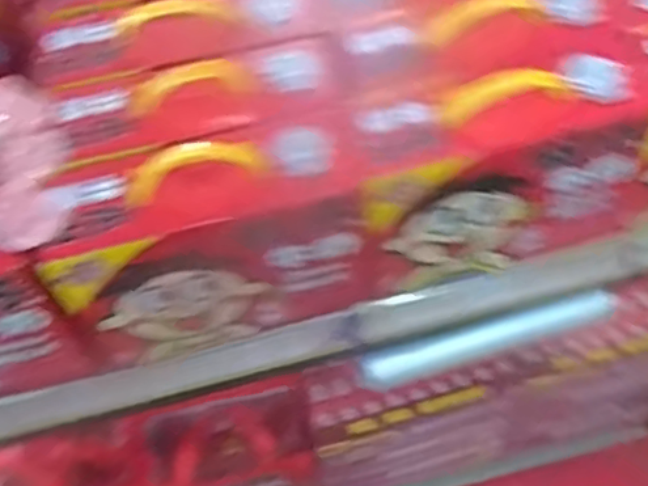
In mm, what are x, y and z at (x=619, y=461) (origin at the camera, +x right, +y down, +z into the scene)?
(557, 411, 1378)

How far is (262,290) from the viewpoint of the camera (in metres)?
0.723

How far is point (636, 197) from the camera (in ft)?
2.528

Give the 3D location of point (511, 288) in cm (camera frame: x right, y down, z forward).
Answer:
(20.4, 5.0, 81.0)

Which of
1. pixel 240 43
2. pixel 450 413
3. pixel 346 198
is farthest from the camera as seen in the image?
pixel 450 413

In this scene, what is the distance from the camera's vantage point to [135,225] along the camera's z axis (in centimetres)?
61.8

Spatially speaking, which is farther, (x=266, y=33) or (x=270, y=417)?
(x=270, y=417)

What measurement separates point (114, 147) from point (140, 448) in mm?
577

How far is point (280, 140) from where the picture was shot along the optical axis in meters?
0.658

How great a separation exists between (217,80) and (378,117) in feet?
0.481

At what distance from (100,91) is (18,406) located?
1.052 feet

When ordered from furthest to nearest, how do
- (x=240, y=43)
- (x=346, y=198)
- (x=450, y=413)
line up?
(x=450, y=413), (x=240, y=43), (x=346, y=198)

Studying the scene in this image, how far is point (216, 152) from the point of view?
631mm

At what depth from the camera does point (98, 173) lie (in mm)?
647

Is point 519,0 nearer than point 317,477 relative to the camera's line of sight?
Yes

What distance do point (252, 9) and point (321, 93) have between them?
0.362 ft

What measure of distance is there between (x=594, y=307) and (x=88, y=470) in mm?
720

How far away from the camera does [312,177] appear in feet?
2.120

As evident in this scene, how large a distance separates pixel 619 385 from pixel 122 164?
34.63 inches

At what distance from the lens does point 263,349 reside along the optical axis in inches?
30.66

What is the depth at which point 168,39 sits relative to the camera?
71.9 centimetres

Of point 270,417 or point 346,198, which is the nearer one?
point 346,198

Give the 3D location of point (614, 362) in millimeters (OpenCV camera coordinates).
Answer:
(433, 178, 1099)
